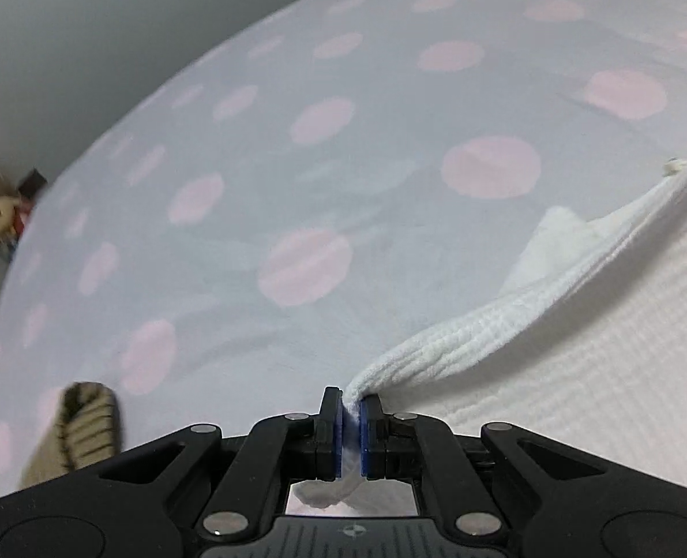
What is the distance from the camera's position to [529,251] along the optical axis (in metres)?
0.191

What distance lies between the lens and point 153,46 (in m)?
1.210

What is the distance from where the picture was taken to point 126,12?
1092mm

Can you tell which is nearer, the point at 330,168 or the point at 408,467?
the point at 408,467

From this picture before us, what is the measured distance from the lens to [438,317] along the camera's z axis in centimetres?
20.6

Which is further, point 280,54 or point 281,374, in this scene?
point 280,54

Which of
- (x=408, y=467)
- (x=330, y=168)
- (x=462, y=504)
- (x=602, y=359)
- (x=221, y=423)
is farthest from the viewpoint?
(x=330, y=168)

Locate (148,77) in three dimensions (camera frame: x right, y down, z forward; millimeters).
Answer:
(-703, -726, 1282)

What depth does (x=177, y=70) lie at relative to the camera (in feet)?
4.264

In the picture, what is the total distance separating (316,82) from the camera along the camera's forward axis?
1.342ft

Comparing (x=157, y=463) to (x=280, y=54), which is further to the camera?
(x=280, y=54)

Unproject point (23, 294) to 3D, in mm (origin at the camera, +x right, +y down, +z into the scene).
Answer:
(-467, 19, 489)

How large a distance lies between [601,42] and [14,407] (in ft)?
2.244

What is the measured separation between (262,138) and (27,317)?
1.273ft

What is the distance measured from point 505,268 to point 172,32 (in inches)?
58.00

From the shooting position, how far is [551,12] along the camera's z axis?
0.330 m

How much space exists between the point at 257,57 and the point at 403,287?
0.481m

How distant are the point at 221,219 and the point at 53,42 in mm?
1399

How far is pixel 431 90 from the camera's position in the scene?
31.9 centimetres

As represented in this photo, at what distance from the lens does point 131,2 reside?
1.073 metres

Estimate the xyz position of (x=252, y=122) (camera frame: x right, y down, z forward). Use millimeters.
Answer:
(-95, -164, 416)

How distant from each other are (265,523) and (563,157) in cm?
24.8

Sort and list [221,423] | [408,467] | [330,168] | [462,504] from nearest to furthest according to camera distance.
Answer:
[462,504], [408,467], [221,423], [330,168]
